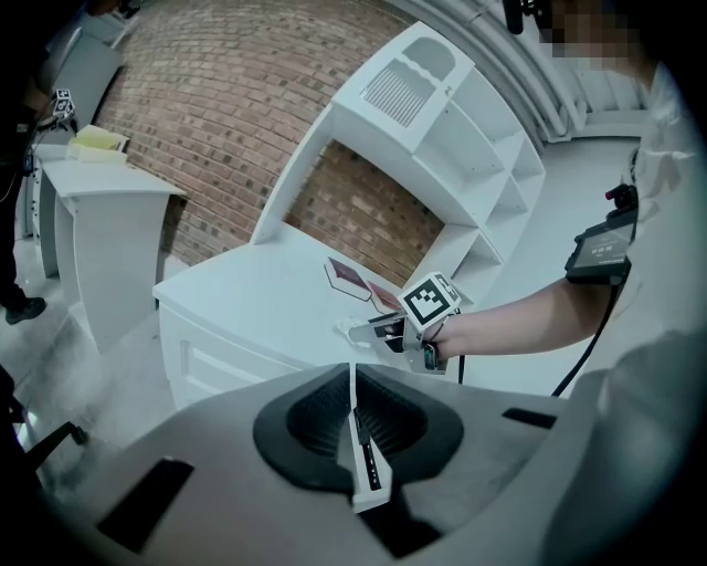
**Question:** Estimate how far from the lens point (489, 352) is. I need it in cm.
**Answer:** In camera coordinates, point (489, 352) has a depth of 19cm.

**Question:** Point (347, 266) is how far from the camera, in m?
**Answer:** Point (347, 266) lies at roughly 0.75m from the camera.

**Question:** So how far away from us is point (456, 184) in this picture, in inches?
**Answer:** The distance from the camera to point (456, 184) is 28in.

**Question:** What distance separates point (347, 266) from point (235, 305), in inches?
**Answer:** Between point (347, 266) and point (235, 305), the distance is 22in.

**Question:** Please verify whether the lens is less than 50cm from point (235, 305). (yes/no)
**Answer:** yes

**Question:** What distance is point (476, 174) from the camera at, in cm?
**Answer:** The z-distance from the camera to point (476, 174) is 66cm.

